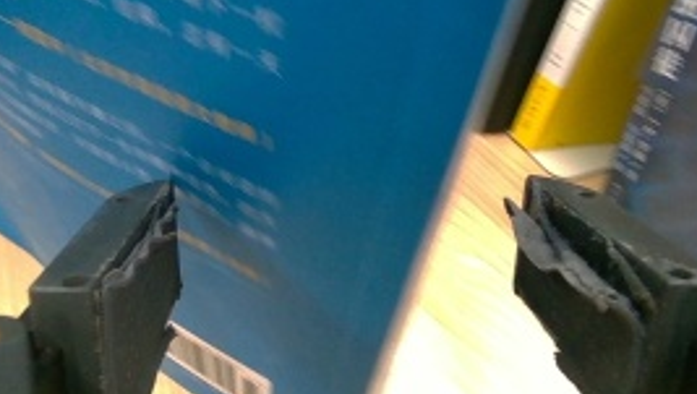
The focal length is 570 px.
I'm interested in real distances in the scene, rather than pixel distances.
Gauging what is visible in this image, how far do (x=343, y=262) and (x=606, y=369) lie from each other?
0.044 m

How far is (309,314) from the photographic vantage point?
124 millimetres

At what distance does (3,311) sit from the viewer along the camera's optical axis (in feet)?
0.611

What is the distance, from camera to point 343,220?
0.339ft

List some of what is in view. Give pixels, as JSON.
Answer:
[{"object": "blue cover", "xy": [181, 58]}]

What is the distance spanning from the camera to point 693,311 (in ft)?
0.232

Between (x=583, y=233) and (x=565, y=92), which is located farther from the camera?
(x=565, y=92)

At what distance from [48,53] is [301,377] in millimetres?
95

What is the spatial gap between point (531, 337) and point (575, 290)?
0.144 m

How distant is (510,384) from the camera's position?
0.200 metres

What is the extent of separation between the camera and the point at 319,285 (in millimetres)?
117

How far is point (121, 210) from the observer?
0.083 meters

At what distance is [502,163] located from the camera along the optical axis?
0.934 ft

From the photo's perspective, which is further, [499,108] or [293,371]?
[499,108]

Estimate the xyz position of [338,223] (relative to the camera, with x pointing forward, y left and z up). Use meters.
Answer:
(0.102, 0.002, -0.005)

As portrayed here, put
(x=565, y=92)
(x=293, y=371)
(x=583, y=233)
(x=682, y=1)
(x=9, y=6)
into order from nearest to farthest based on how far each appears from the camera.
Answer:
1. (x=583, y=233)
2. (x=9, y=6)
3. (x=293, y=371)
4. (x=682, y=1)
5. (x=565, y=92)

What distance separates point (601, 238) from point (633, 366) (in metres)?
0.017

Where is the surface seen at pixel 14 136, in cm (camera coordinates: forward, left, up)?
(14.6, 9.1, 1.6)
